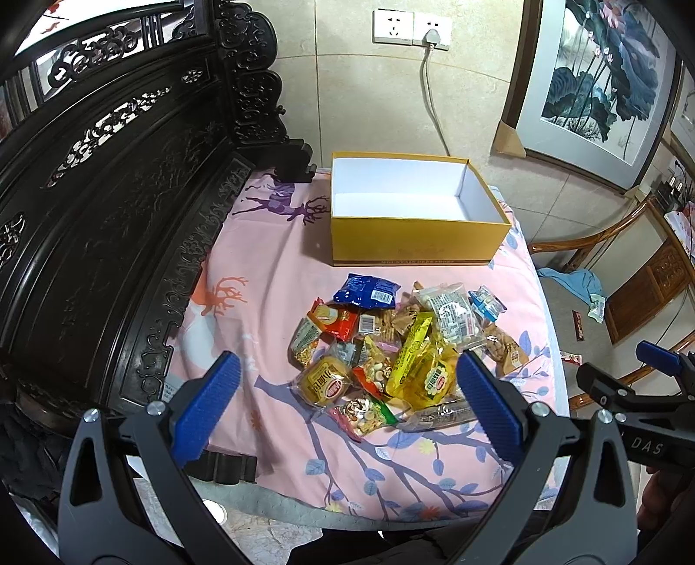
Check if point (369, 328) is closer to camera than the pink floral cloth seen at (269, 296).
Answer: Yes.
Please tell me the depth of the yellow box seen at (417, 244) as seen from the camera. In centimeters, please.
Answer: 45.2
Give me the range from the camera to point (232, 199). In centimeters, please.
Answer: 53.4
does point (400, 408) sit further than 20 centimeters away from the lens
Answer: Yes.
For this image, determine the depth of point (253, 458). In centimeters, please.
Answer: 28.1
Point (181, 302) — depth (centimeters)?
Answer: 37.6
